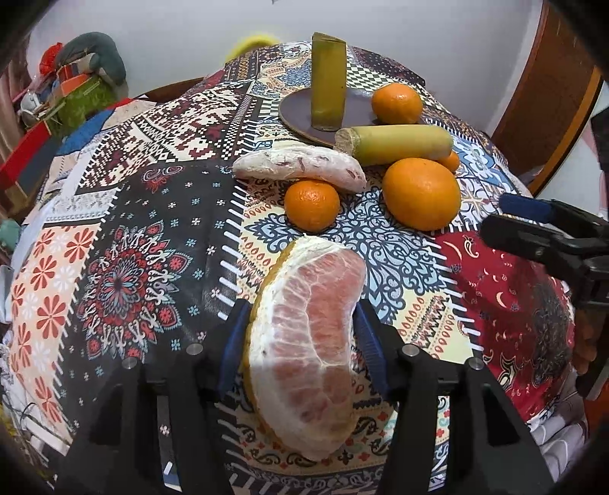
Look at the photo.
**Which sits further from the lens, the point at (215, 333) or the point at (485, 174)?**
The point at (485, 174).

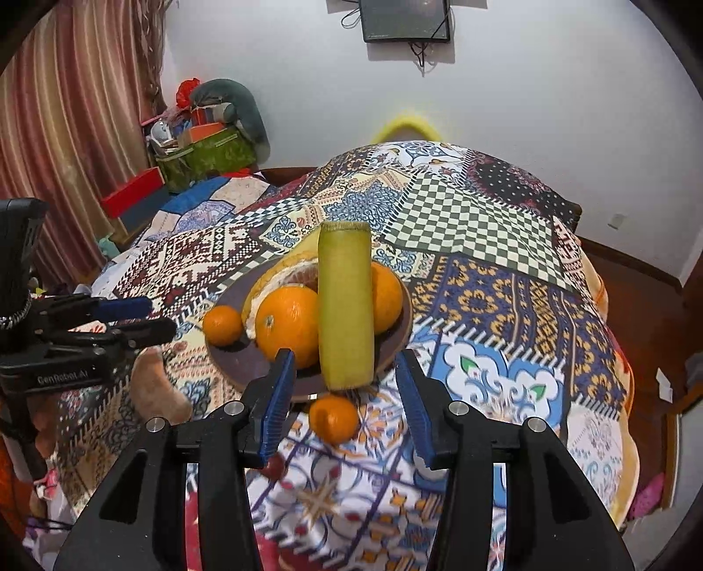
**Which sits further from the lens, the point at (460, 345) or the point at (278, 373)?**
The point at (460, 345).

